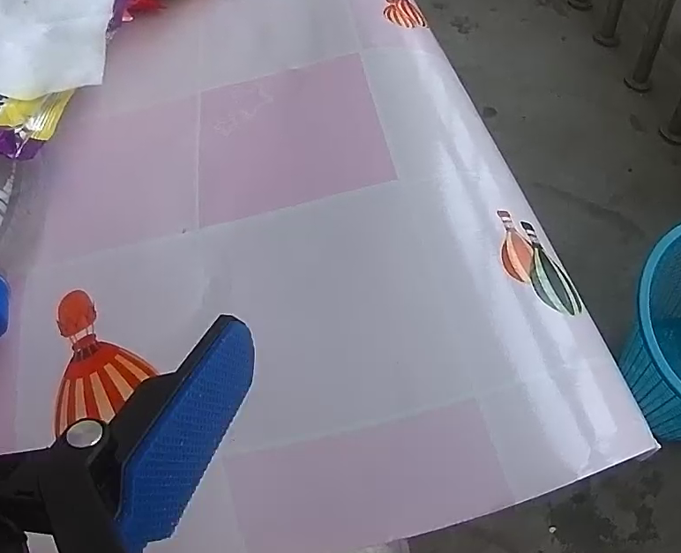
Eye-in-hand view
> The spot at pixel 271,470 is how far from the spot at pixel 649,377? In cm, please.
42.2 cm
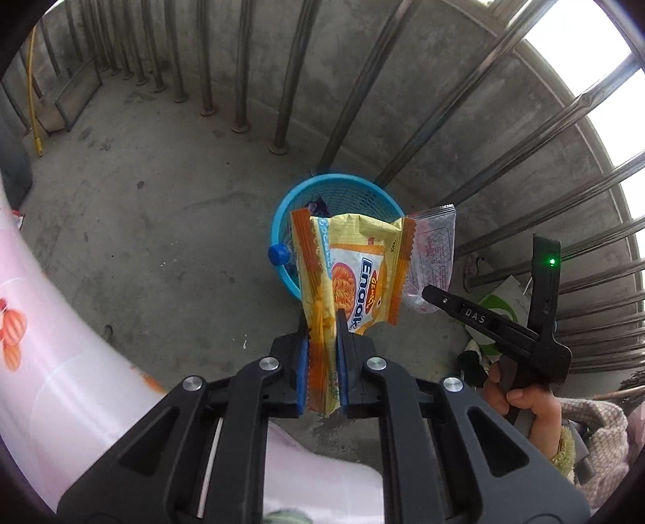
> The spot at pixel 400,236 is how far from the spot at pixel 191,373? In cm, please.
55.8 cm
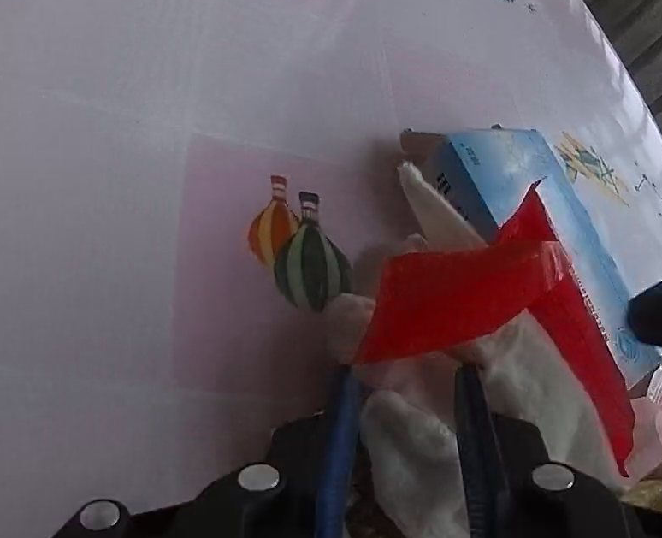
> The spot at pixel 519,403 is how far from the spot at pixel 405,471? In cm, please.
3.5 cm
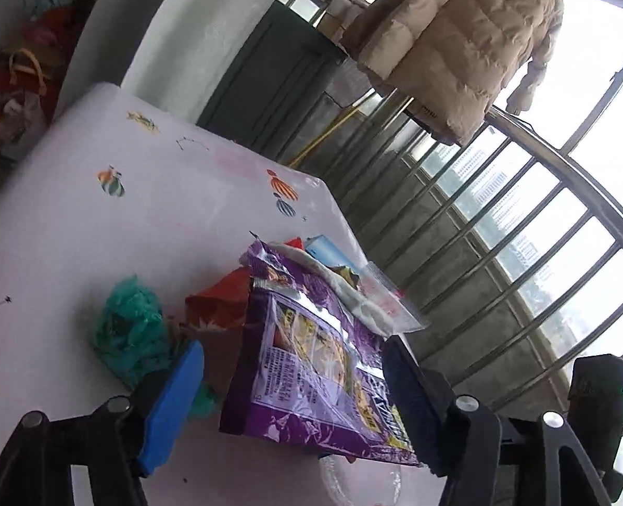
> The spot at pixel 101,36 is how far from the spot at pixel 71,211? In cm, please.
78.1 cm
